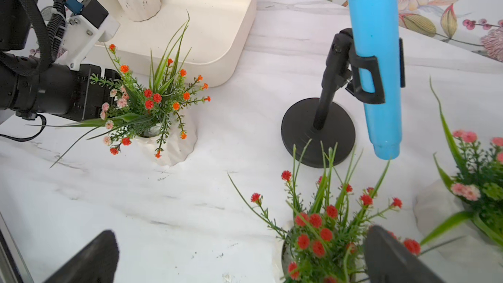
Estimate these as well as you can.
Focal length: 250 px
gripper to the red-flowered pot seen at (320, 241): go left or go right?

right

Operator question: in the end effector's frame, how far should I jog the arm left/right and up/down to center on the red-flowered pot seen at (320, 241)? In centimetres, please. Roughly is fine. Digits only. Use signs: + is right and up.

6, -8

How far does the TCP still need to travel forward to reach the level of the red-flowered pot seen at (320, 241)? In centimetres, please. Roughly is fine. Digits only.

6

